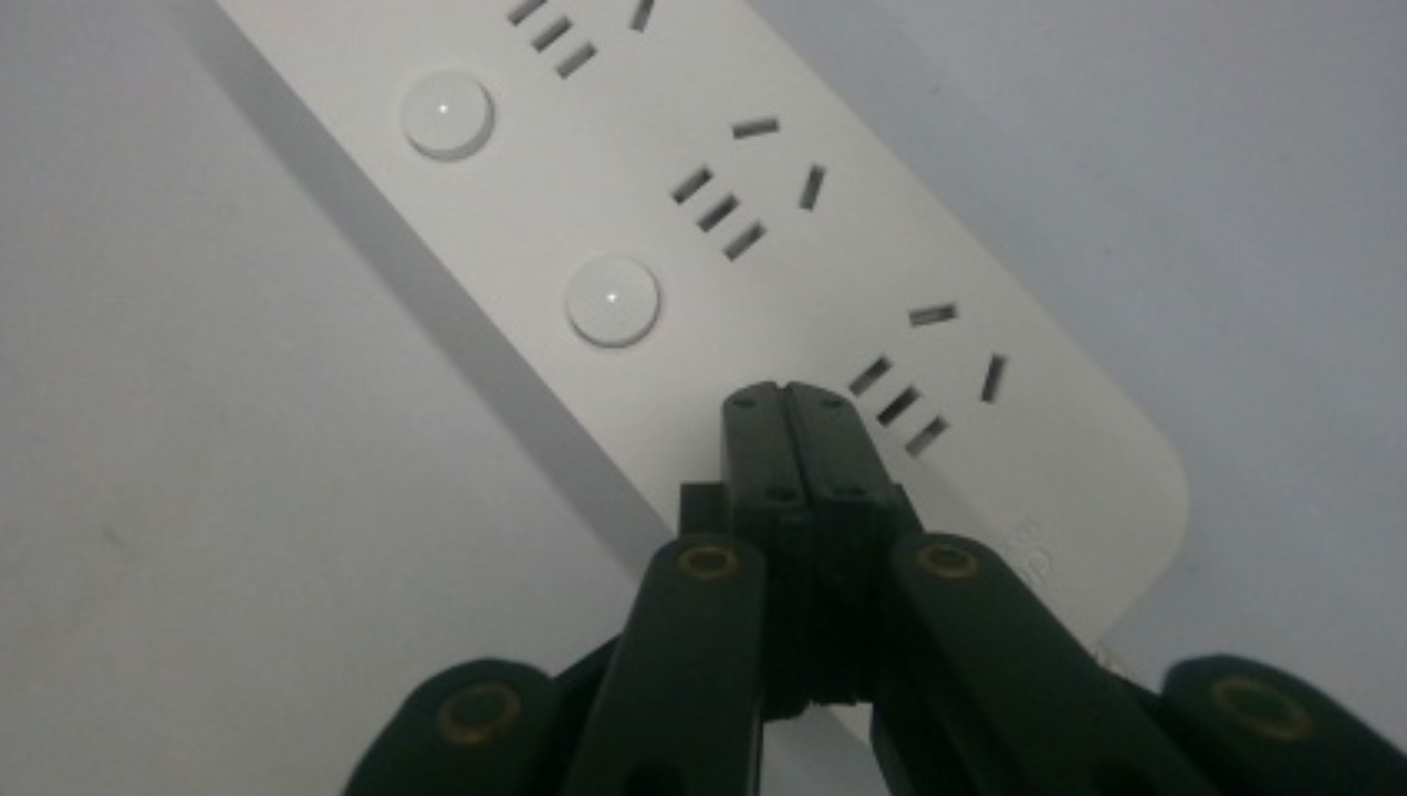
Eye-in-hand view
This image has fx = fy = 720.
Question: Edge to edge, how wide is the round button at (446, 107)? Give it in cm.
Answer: about 1.5 cm

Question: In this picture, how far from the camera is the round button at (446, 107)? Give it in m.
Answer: about 0.116 m

